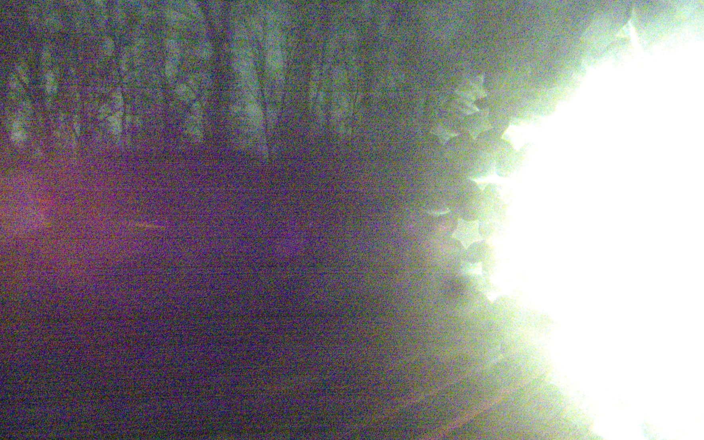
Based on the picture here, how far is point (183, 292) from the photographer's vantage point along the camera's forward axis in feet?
31.7

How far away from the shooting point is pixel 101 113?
586 centimetres

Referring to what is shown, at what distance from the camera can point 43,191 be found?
7.22 m

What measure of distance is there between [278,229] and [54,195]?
4.87m

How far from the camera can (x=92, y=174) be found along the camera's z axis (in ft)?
20.0

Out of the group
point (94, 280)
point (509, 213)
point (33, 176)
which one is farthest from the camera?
point (509, 213)

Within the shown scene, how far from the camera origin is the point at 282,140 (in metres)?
7.77

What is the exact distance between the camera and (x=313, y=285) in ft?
34.5

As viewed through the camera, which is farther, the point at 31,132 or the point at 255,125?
the point at 31,132

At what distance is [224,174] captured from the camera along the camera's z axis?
6.92m

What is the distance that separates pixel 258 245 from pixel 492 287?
16.2 feet

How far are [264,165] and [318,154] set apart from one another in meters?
1.63

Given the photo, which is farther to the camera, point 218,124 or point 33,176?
point 33,176

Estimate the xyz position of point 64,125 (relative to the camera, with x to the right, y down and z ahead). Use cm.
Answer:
(-1655, -525, 2229)

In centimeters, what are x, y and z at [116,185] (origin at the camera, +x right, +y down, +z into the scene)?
(-421, -60, 696)

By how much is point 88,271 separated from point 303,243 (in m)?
3.76

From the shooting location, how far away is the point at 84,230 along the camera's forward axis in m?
6.12

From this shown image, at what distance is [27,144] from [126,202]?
119 ft

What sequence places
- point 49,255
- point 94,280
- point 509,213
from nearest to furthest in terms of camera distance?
point 94,280 → point 49,255 → point 509,213

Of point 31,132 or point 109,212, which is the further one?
point 31,132

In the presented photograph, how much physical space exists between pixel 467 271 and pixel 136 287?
24.1ft

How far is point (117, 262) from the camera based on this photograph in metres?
4.78

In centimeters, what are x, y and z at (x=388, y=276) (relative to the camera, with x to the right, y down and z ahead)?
(82, 120, 881)
